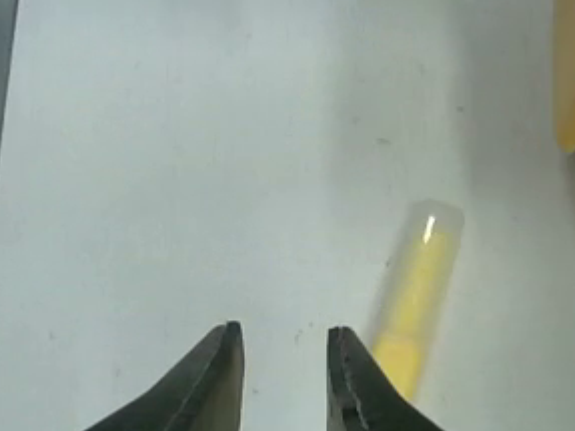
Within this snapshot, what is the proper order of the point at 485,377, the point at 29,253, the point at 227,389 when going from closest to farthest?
the point at 227,389, the point at 485,377, the point at 29,253

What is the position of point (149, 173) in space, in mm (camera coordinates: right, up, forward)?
(-71, 21, 412)

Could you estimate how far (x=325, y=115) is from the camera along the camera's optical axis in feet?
1.374

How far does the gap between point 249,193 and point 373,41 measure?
0.112m

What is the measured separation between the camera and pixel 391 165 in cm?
40.4

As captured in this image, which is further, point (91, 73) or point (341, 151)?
point (91, 73)

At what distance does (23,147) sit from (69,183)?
0.035m

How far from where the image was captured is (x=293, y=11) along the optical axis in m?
0.447

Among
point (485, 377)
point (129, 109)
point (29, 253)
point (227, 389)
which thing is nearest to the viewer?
point (227, 389)

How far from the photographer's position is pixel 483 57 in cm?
42.7

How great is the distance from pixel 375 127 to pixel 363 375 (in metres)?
0.308

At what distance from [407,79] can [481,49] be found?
0.045 m

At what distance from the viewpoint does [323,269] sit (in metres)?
0.384

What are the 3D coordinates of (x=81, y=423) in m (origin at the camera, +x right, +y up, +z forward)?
(-0.095, -0.096, 0.361)

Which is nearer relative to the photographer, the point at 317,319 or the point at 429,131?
the point at 317,319

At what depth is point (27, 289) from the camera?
1.278ft

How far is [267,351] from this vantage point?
369mm

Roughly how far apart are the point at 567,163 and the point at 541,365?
0.353 feet

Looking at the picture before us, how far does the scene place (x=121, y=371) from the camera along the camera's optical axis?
1.213 feet

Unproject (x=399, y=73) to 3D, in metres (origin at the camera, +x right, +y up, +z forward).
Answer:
(0.061, 0.076, 0.426)

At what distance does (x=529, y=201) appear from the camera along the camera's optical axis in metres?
0.391

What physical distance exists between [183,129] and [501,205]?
0.170m

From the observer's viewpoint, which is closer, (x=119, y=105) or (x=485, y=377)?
(x=485, y=377)
